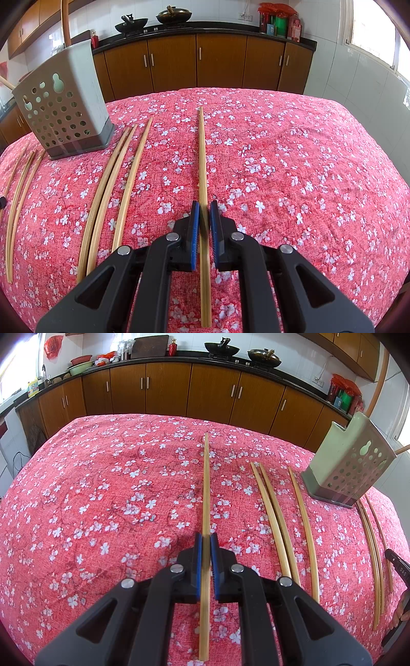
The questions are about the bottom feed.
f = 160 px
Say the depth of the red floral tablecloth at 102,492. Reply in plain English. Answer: It's 0.144 m away.
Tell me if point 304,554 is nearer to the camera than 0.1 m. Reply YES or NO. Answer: NO
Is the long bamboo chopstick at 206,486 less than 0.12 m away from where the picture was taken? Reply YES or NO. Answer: NO
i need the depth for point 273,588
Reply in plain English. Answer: Estimated at 0.067 m.
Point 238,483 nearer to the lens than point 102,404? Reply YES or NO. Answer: YES
